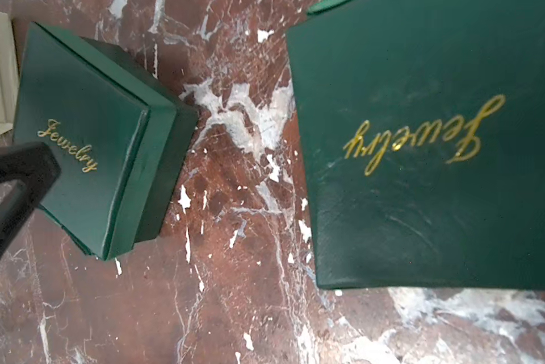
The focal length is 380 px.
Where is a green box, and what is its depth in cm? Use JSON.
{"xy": [117, 128], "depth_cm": 18.4}
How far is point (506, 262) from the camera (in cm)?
9.8
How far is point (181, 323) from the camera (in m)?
0.231
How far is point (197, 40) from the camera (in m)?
0.204
